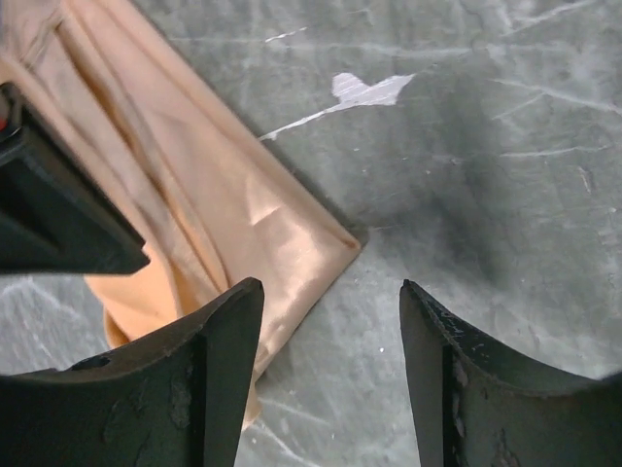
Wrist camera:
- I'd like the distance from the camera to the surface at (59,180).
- Depth: 6 inches.
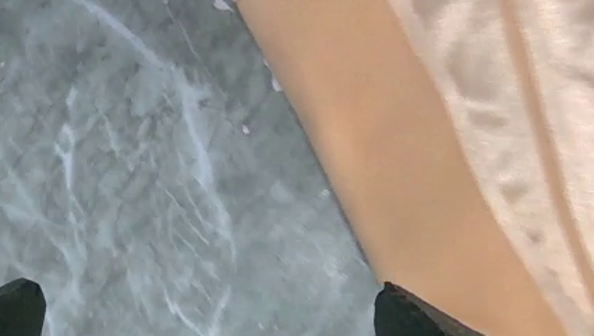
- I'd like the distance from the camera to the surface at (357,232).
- Depth: 11 inches.
